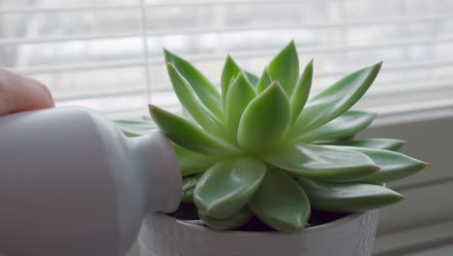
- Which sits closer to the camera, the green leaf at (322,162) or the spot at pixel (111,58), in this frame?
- The green leaf at (322,162).
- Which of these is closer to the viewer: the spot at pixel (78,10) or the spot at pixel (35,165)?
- The spot at pixel (35,165).
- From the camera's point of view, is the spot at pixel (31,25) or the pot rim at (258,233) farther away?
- The spot at pixel (31,25).
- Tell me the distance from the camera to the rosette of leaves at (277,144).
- 19.5 in.
